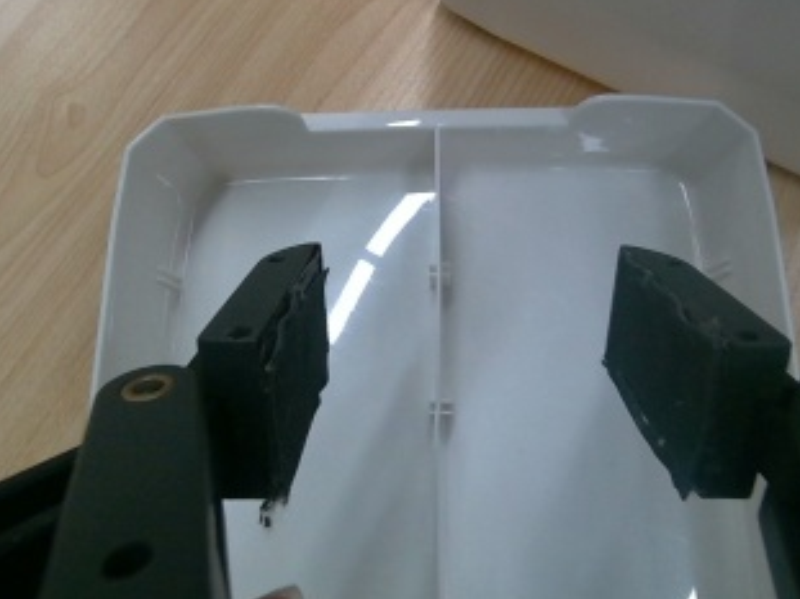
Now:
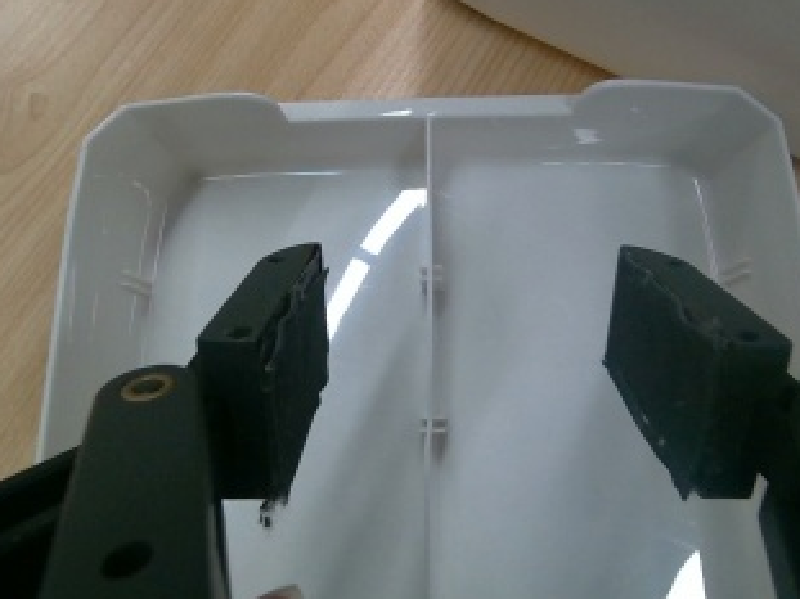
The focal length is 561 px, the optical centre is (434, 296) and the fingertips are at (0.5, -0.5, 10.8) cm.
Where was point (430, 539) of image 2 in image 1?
[438, 530]
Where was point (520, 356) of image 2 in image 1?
[521, 350]
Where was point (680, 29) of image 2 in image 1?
[666, 48]
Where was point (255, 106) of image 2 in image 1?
[279, 118]
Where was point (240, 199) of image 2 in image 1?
[263, 202]
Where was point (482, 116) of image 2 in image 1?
[486, 127]
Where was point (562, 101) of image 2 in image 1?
[559, 113]
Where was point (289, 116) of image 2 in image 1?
[310, 127]
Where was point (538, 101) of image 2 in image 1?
[538, 113]
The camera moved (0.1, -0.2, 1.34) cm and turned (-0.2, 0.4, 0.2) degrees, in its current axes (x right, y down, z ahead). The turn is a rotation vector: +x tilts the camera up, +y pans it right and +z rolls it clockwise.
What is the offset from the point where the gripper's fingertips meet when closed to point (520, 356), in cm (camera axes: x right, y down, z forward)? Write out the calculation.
Match in image 1: (521, 350)
Lens distortion: small
Corrected for the turn = (521, 350) rotated by (0.2, -0.4, -0.2) degrees = (517, 348)
Shift in y = 348 − 356 = -8 px, too small to triangulate
Estimated depth ≈ 15.1 cm
Right of the camera = (x − centre x) × depth ÷ focal length = (520 − 434) × 15.1 ÷ 561 = 2.3 cm
Down from the camera = (y − centre y) × depth ÷ focal length = (356 − 296) × 15.1 ÷ 561 = 1.6 cm
From the fingertips = (right, down, depth) − fingertips = (2.3, 1.6, 15.1) − (0.5, -0.5, 10.8) = (1.8, 2.1, 4.3) cm
Is that point where the fingertips would close? no
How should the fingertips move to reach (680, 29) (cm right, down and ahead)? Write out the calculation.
Match in image 1: (666, 48)
Lens distortion: small
Corrected for the turn = (666, 48) rotated by (0.2, -0.4, -0.2) degrees = (661, 46)
Shift in x = 661 − 680 = -19 px
Pixels from centre = 661 − 434 = 227 px
Depth = (focal length × move right − pixels from centre × move ahead) ÷ shift = (561 × 0.1 − 227 × 1.34) ÷ (-19) = (56.1 − 304.18) ÷ (-19) = -248.08 ÷ (-19) = 13.1 cm
Right of the camera = (x − centre x) × depth ÷ focal length = (680 − 434) × 13.1 ÷ 561 = 5.7 cm
Down from the camera = (y − centre y) × depth ÷ focal length = (29 − 296) × 13.1 ÷ 561 = -6.2 cm
From the fingertips = (right, down, depth) − fingertips = (5.7, -6.2, 13.1) − (0.5, -0.5, 10.8) = (5.2, -5.7, 2.3) cm
Is that point where the fingertips would close? no
